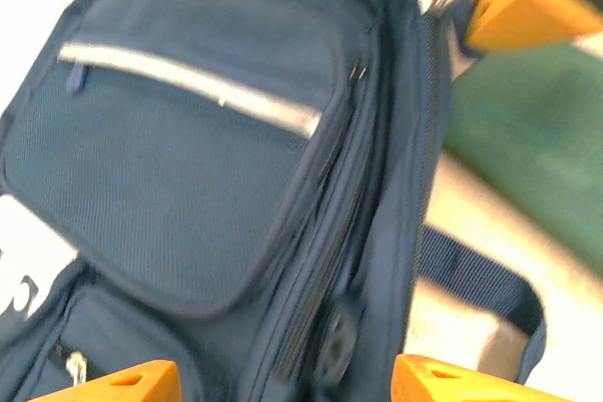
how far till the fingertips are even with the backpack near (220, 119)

approx. 13.4 cm

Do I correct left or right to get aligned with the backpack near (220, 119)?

left

